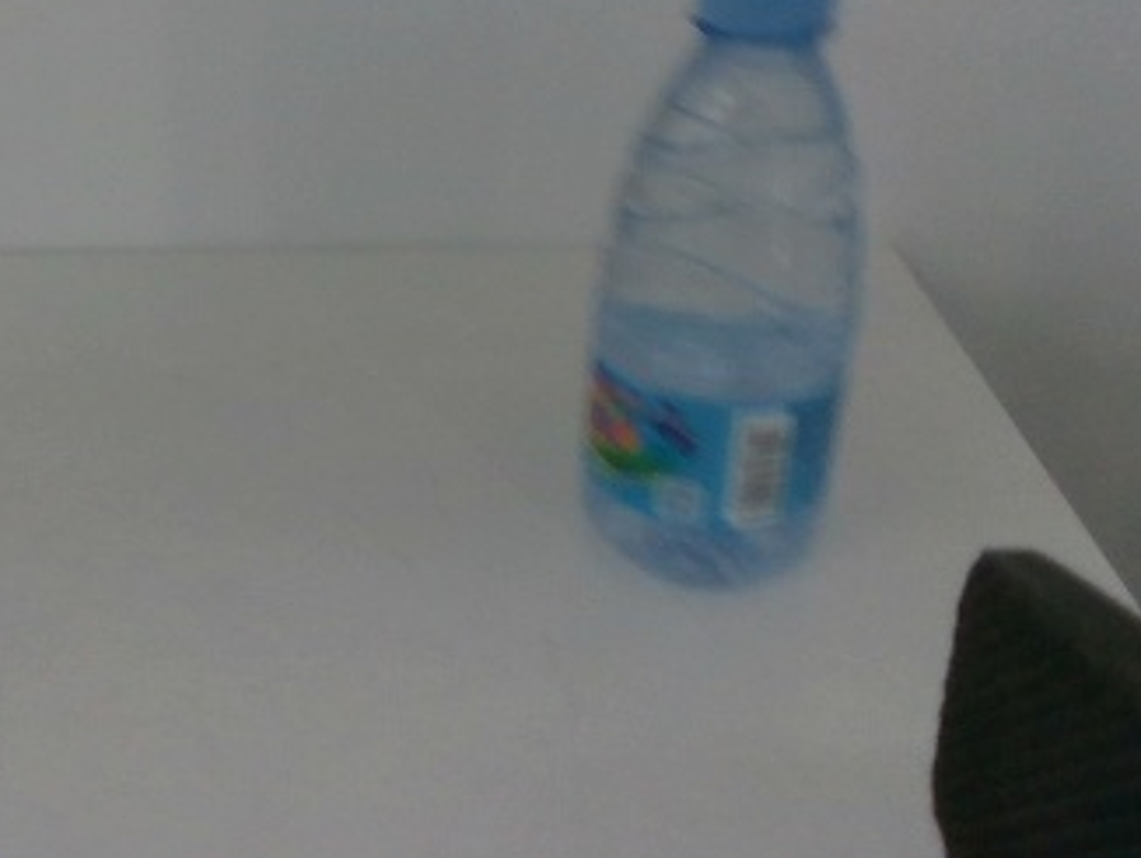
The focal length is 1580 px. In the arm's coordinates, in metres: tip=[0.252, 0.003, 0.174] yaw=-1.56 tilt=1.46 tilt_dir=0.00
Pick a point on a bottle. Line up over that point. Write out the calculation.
Bottle: at (733, 260)
Spot straight below the gripper: below the picture
Error right in the picture ≈ 0.078 m
Error up in the picture ≈ 0.236 m
Picture right, in the arm's axes = (cos(yaw), sin(yaw)) = (cos(-1.56), sin(-1.56)) = (0.011, -1.000)
Picture up, in the arm's axes = (-sin(yaw), cos(yaw)) = (1.000, 0.011)
Move = error right × picture right + error up × picture up = 0.078 × (0.011, -1.000) + 0.236 × (1.000, 0.011) = (0.237, -0.075) m
Target = tip + move = (0.252, 0.003) + (0.237, -0.075) = (0.489, -0.072) m
Distance to move = √(0.237² + (-0.075)²) = 0.249 m
Already lined up (within 0.02 m)? 0.249 ≥ 0.02, so no
